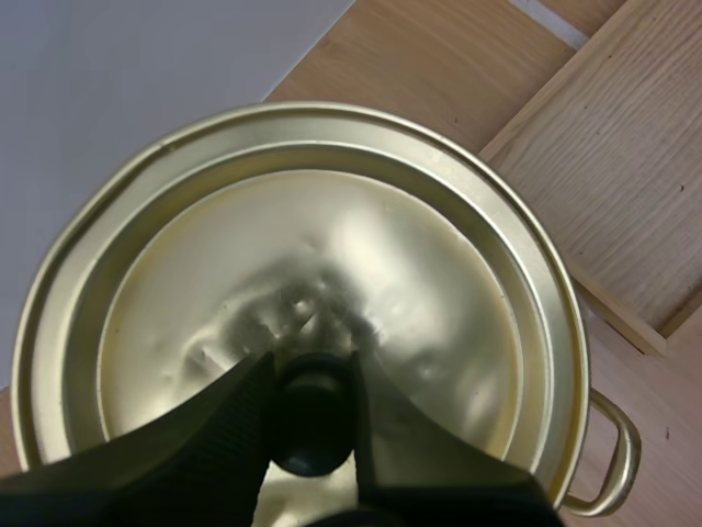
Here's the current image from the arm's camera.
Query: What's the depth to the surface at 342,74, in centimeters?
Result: 31.2 cm
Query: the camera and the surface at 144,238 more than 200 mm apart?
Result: Nope
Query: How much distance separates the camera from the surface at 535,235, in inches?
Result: 5.1 in
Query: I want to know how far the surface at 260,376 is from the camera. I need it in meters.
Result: 0.114 m
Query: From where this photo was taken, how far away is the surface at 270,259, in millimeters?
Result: 141 mm
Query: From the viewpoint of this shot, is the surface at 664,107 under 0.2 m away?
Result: Nope
